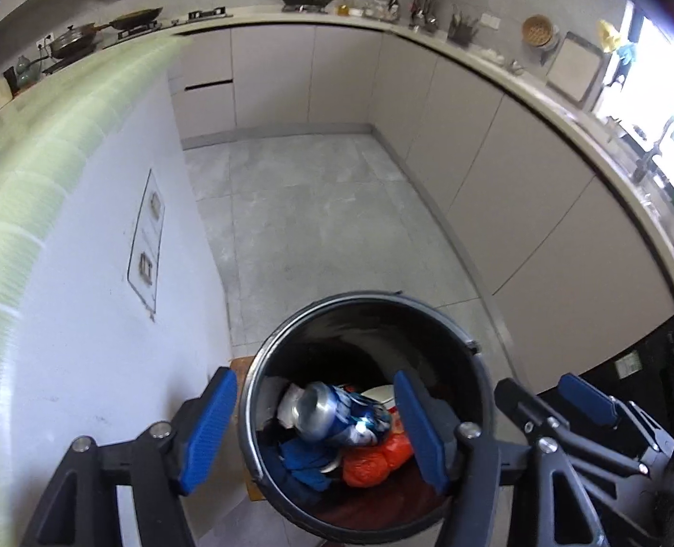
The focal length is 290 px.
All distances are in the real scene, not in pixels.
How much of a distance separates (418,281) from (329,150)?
98.4 centimetres

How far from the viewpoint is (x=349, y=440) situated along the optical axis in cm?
26.9

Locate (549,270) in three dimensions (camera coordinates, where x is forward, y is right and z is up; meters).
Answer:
(0.782, 0.716, 0.028)

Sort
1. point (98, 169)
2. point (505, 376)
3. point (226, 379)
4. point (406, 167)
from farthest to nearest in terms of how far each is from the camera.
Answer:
point (406, 167)
point (505, 376)
point (98, 169)
point (226, 379)

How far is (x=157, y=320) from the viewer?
0.971 ft

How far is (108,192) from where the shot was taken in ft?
0.669

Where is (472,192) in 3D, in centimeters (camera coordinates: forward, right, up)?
(109.1, 56.9, 34.6)

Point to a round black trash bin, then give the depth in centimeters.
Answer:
[368, 302], 29.7 centimeters

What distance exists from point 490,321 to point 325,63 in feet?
5.167

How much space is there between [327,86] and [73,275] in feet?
5.733

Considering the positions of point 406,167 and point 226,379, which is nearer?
point 226,379

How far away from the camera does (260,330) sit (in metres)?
0.963

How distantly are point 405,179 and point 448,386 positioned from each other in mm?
1472

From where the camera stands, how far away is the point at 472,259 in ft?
3.898

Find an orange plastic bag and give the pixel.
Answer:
[368,463]

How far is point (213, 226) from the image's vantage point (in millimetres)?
1199

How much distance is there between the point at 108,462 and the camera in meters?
0.051

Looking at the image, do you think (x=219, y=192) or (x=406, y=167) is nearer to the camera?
(x=219, y=192)

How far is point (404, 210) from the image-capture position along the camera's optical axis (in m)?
1.418
